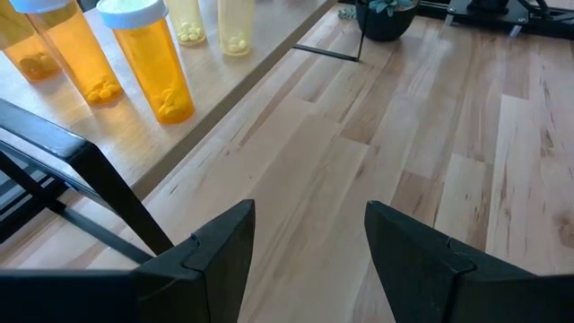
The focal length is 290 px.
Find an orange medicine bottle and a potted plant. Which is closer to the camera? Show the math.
Orange medicine bottle: at (56, 18), depth ≈ 14.9 cm
Potted plant: at (397, 14), depth ≈ 44.6 cm
Compare the depths: 14.9 < 44.6
Closer to the camera: orange medicine bottle
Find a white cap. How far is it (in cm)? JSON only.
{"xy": [124, 13], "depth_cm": 13.1}
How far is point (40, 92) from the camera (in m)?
0.191
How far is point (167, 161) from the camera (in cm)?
15.0
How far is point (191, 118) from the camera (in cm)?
16.6
